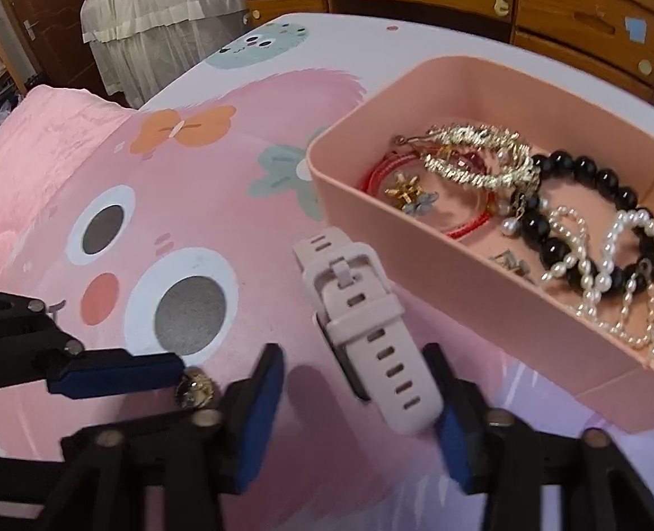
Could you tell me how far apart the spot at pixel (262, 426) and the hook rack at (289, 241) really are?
I'd need a view that shows the hook rack, and this one doesn't.
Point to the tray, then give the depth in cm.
(463, 279), 10.5 centimeters
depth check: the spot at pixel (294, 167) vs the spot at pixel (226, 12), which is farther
The more distant is the spot at pixel (226, 12).
